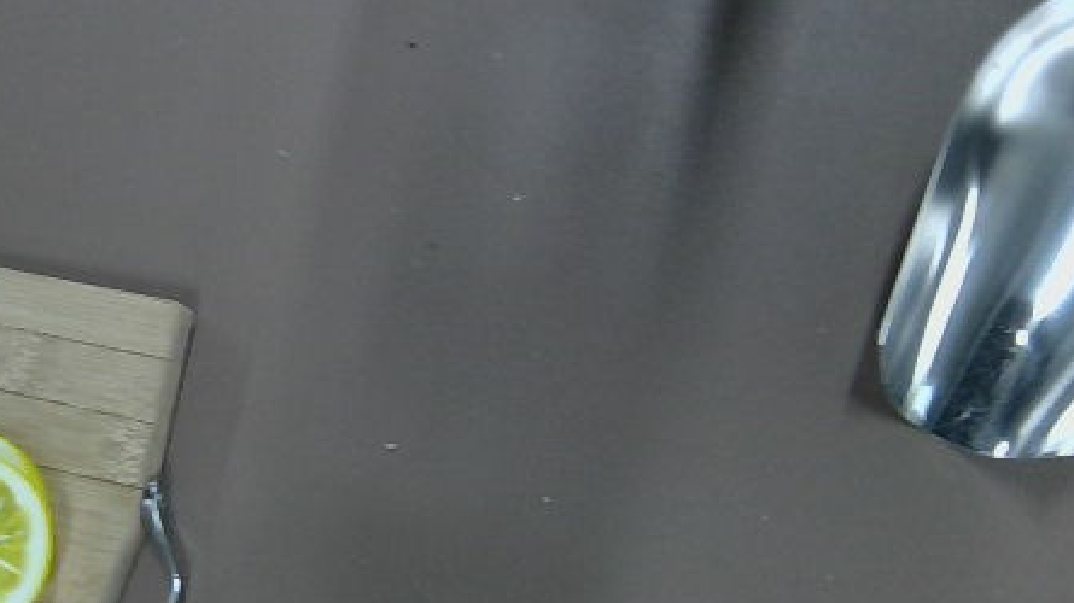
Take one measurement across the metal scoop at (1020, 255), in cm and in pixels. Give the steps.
Real span: about 13.0 cm
Edge pixels: (1020, 20), (1020, 457)
Span in the image = 457 - 20 = 437 px
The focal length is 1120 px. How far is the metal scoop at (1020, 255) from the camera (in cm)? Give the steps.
Distance = focal length * real span / span in the image = 1120 * 13.0 / 437 = 33.3 cm
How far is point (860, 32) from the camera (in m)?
0.37
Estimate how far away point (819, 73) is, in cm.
37.4
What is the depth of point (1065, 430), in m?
0.33
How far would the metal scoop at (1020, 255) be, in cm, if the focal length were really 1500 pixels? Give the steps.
Distance = focal length * real span / span in the image = 1500 * 13.0 / 437 = 44.6 cm
